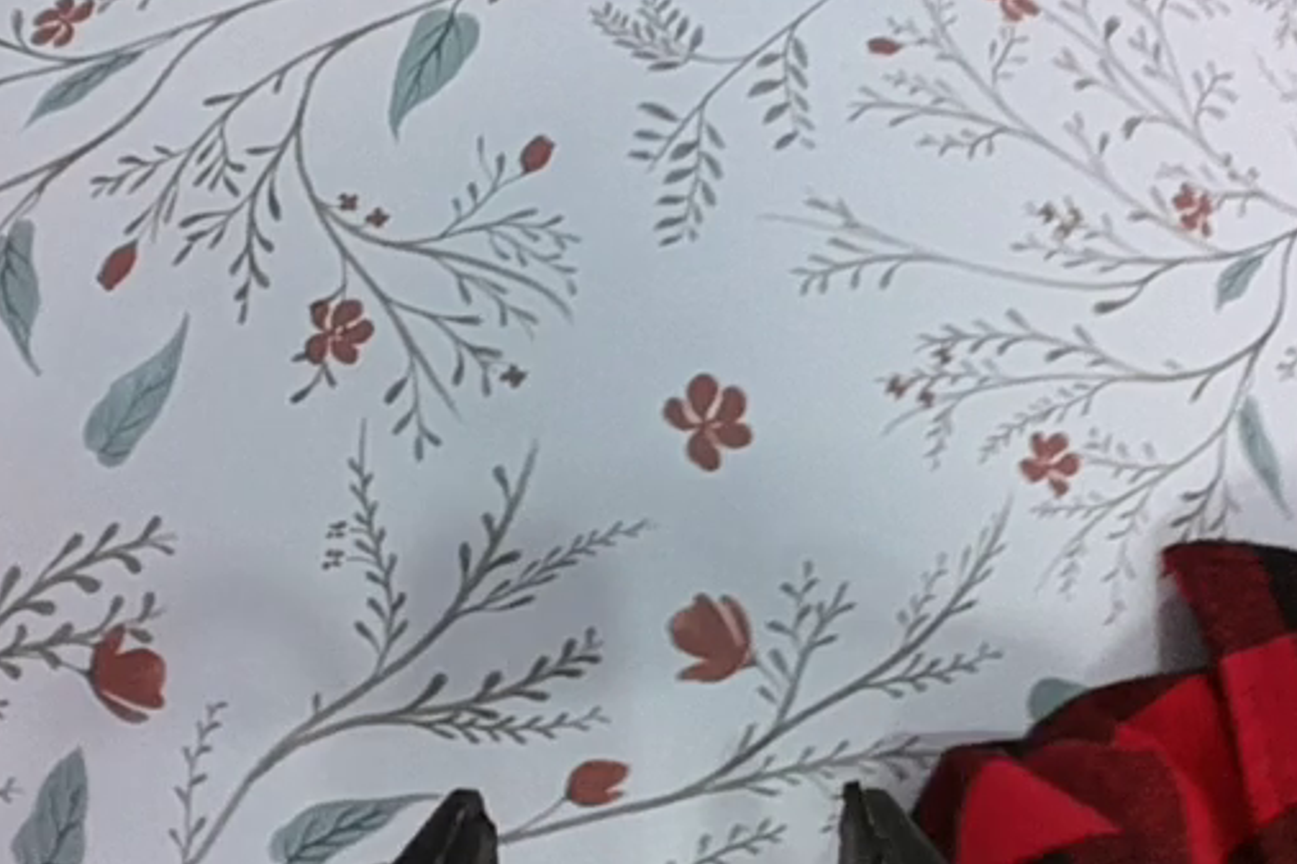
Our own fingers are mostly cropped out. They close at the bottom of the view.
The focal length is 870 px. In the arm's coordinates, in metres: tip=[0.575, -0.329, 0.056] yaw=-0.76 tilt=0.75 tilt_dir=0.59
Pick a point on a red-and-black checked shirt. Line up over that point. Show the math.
Red-and-black checked shirt: pixel (1247, 831)
Going straight down, the gripper lands at: (613, 765)
Offset right in the picture ~ 0.118 m
Offset up in the picture ~ -0.024 m
Picture right, in the arm's axes = (cos(yaw), sin(yaw)) = (cos(-0.76), sin(-0.76)) = (0.725, -0.689)
Picture up, in the arm's axes = (-sin(yaw), cos(yaw)) = (0.689, 0.725)
Move = offset right * picture right + offset up * picture up = 0.118 * (0.725, -0.689) + (-0.024) * (0.689, 0.725) = (0.069, -0.099) m
Target = tip + move = (0.575, -0.329) + (0.069, -0.099) = (0.644, -0.428) m
Distance to move = sqrt(0.069**2 + (-0.099)**2) = 0.121 m
Lined up to begin with (within 0.02 m)? 0.121 >= 0.02, so no
